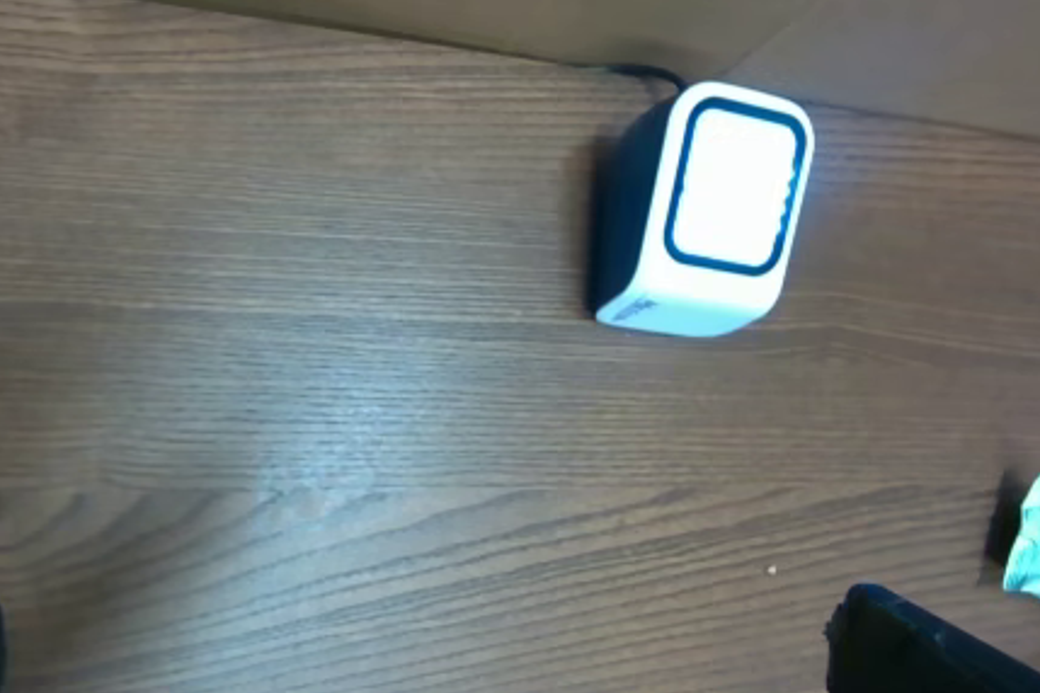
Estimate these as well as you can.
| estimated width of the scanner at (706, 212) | 11.6 cm |
